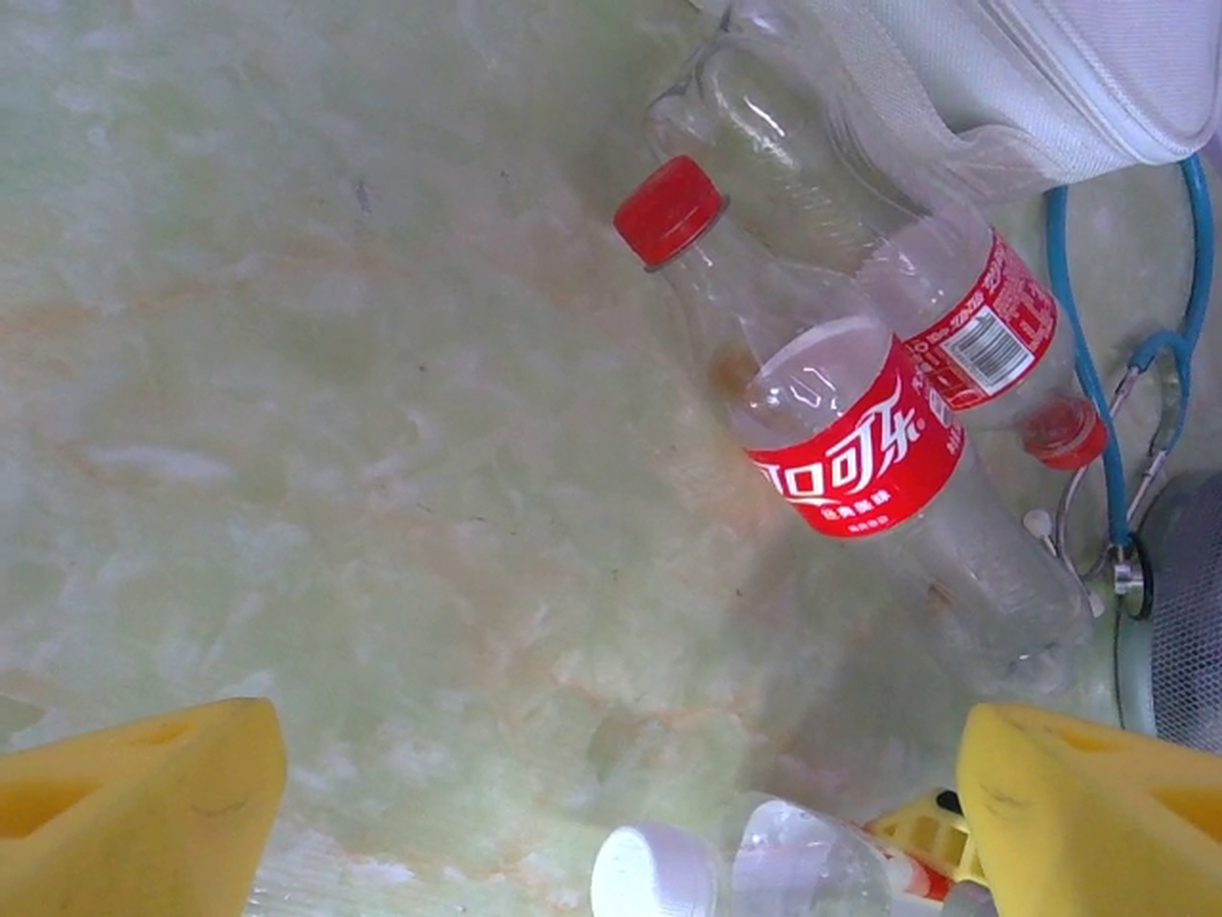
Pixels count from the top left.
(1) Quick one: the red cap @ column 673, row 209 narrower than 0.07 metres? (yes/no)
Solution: yes
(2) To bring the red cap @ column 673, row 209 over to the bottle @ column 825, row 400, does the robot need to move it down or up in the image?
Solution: down
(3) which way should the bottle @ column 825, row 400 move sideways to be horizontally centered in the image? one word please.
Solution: left
